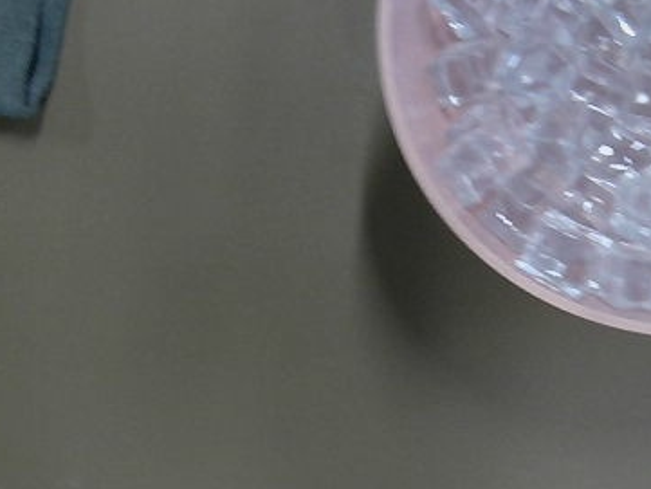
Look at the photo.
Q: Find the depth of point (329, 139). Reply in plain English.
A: 14.5 in or so.
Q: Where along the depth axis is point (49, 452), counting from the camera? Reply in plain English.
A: It's roughly 14.7 in from the lens.
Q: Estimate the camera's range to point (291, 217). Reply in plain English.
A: Roughly 14.5 in.
